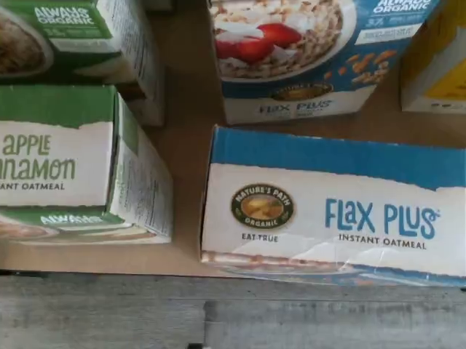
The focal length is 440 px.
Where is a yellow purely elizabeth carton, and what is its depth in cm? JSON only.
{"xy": [434, 61], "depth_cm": 35.4}
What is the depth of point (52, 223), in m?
0.219
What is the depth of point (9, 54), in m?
0.282
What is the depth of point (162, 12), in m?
0.441
